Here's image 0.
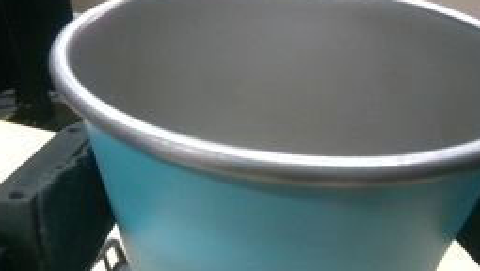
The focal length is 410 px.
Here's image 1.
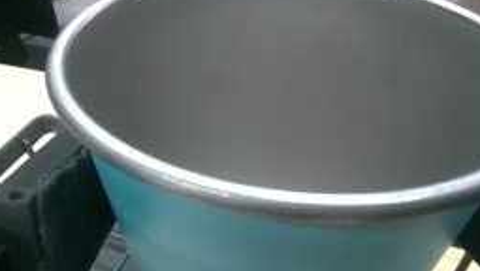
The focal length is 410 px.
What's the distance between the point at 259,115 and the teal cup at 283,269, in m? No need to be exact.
Roughly 0.09 m

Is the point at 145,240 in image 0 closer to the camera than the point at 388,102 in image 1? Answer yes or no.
Yes

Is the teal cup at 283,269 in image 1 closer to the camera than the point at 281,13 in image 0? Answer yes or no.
Yes

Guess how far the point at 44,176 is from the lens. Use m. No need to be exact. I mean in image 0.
Roughly 0.07 m

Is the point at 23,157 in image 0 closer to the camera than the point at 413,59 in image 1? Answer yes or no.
No

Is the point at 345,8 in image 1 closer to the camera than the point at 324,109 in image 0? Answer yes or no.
Yes

